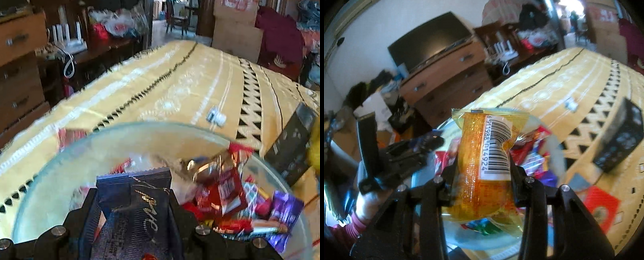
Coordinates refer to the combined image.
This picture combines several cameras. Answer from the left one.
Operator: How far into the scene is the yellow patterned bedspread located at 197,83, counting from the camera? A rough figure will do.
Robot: I'd estimate 71 cm.
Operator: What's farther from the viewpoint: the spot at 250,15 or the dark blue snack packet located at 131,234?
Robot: The spot at 250,15 is deeper.
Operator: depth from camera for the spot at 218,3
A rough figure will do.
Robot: Roughly 141 cm from the viewpoint.
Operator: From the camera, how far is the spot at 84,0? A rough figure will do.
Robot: The spot at 84,0 sits about 145 cm away.
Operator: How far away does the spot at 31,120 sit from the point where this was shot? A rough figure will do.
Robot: 97 cm, roughly.
